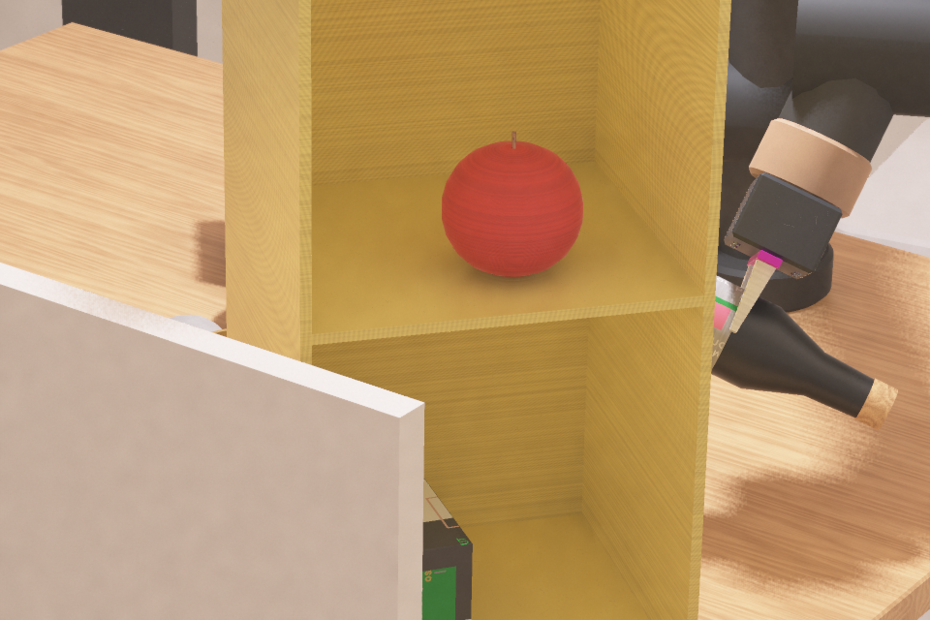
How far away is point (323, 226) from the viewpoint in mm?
1964

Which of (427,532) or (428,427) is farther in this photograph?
(428,427)

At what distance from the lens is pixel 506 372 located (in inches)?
83.18

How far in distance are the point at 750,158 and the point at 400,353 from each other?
477 mm

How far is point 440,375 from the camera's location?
210.1 centimetres

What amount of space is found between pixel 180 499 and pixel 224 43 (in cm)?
42.6

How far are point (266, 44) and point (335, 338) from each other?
0.17 m

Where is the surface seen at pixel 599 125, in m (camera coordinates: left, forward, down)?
(-0.085, 2.049, -0.117)

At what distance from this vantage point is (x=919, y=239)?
3.82 meters

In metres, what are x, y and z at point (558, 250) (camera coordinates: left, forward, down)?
(-0.054, 1.874, -0.034)

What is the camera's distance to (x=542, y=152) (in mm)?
1879

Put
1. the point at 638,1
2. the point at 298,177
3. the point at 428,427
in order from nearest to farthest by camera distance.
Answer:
1. the point at 298,177
2. the point at 638,1
3. the point at 428,427

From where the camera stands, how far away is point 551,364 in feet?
6.95

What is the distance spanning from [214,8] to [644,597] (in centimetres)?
397.7

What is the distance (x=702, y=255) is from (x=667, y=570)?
22.8 centimetres

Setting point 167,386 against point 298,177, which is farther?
point 298,177

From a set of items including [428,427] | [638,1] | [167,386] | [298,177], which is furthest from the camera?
[428,427]

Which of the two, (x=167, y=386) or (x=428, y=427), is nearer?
(x=167, y=386)

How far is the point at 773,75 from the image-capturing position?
7.973ft

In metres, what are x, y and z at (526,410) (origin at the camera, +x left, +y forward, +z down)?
(-0.040, 2.128, 0.066)

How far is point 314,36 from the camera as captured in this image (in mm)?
1981

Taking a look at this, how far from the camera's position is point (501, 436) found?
213.2 cm

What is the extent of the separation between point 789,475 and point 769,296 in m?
0.27
